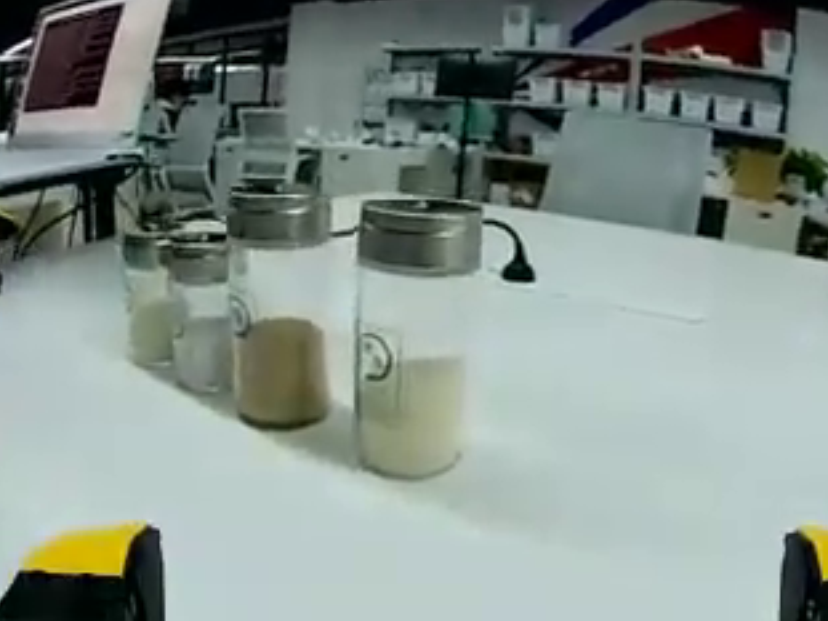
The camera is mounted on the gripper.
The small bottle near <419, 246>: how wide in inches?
2.0 inches
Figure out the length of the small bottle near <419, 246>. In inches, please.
5.0 inches
